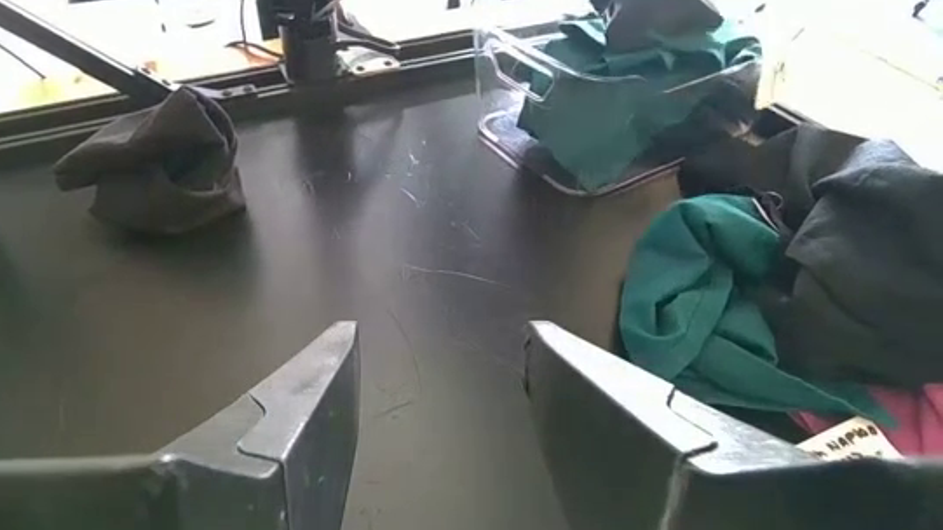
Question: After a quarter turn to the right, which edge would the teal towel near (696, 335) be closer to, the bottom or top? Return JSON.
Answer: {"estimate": "bottom"}

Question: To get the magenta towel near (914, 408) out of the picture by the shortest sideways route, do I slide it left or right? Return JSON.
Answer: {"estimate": "right"}

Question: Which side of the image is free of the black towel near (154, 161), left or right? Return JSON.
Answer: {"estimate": "right"}

